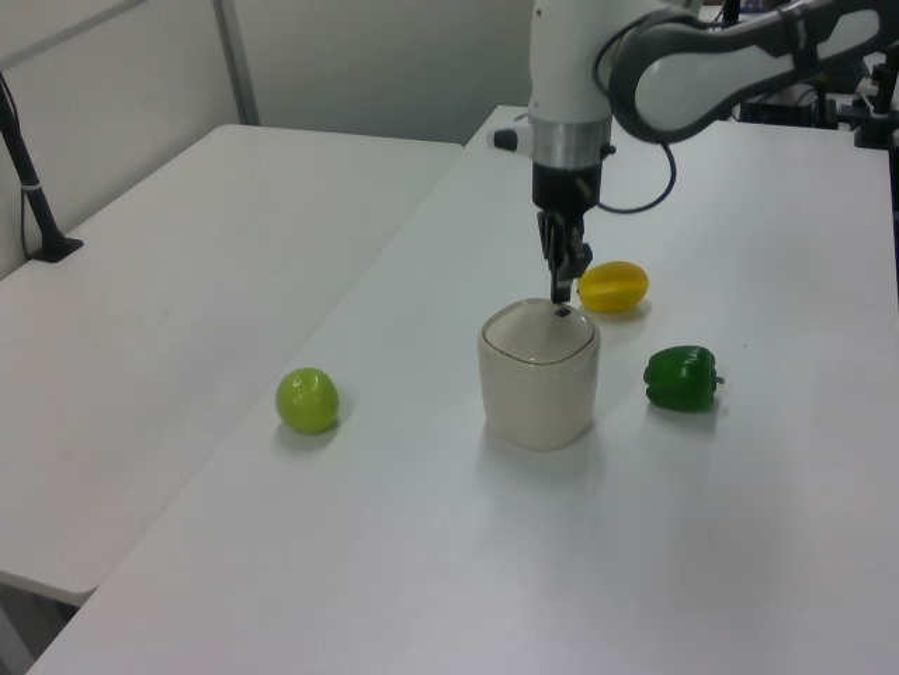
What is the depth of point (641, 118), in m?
0.759
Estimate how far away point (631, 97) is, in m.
0.753
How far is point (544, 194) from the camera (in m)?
0.913
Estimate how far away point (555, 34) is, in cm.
81.2
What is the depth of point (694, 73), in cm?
73.1
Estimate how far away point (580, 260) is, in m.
0.920
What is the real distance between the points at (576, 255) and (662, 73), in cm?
23.4
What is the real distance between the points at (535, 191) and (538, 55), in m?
0.148
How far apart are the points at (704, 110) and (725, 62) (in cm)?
4.2
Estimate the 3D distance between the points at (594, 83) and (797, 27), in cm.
19.1
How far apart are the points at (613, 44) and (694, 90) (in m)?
0.125
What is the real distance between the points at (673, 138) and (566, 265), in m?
0.200
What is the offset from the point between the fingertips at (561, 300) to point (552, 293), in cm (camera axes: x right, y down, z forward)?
-1.1, -0.8, -1.0
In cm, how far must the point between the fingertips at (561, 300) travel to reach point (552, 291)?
1.8
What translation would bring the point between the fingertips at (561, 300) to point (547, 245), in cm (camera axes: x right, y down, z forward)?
-2.1, -6.1, -3.5
